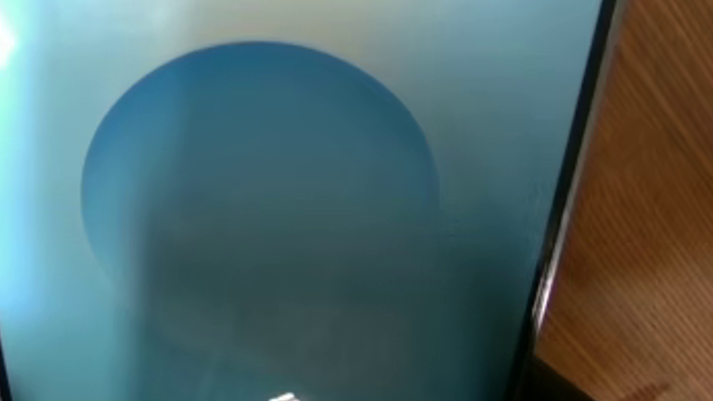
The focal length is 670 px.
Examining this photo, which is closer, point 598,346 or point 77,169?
point 77,169

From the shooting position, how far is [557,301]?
0.778 feet

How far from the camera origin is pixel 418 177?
7.5 centimetres

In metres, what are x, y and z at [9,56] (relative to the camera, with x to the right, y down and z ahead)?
(-0.036, -0.015, 0.064)

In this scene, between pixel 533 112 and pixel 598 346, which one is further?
pixel 598 346

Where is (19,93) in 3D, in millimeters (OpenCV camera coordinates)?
(-36, -11, 66)

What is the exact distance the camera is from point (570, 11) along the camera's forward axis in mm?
69

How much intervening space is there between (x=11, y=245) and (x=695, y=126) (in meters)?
0.20

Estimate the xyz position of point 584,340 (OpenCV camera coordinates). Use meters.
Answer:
(0.078, 0.048, 0.250)

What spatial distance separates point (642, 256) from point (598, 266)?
0.02 meters

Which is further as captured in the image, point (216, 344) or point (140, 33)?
point (216, 344)

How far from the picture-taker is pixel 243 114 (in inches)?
2.75

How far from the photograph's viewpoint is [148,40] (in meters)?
0.07

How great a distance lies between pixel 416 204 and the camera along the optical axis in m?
0.08

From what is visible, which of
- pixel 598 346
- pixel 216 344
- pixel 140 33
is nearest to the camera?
pixel 140 33

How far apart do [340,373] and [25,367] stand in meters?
0.04

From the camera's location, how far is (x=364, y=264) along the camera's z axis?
0.08 meters

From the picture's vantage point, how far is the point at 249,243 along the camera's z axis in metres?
0.08

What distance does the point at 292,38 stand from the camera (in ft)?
0.22

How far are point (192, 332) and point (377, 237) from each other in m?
0.03

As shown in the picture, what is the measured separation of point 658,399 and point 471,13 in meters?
0.25

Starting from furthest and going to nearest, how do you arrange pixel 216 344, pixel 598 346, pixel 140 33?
1. pixel 598 346
2. pixel 216 344
3. pixel 140 33
